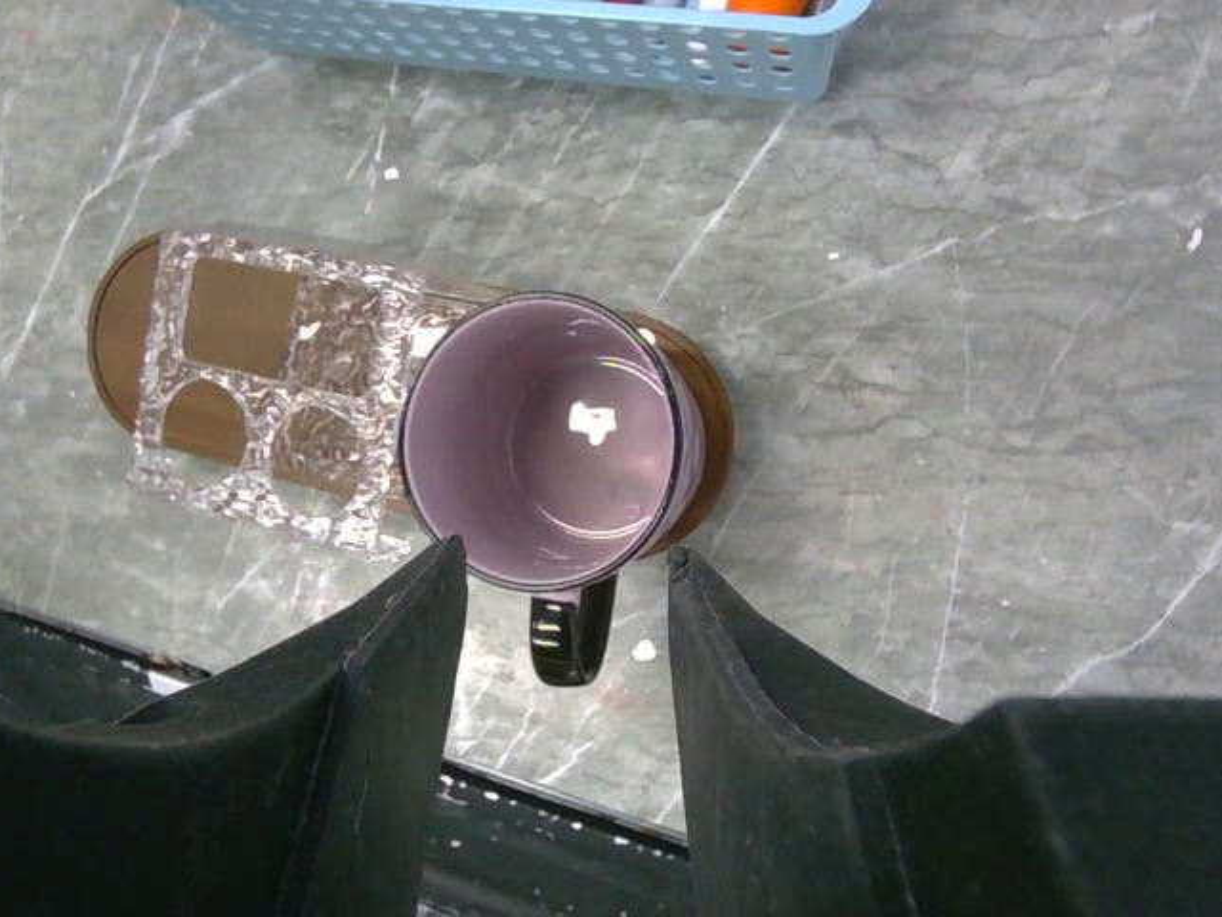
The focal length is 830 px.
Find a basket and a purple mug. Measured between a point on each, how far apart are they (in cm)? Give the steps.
Basket: pixel (743, 56), depth ≈ 29.1 cm
Purple mug: pixel (552, 421), depth ≈ 33.1 cm
Offset in the image plane ≈ 14.5 cm
Depth offset = 33.1 - 29.1 = 4.0 cm
Total distance = √(offset in the image plane² + depth offset²) = √(14.5² + 4.0²) = 15.0 cm
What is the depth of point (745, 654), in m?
0.091
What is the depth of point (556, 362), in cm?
31.3
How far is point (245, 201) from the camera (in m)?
0.402
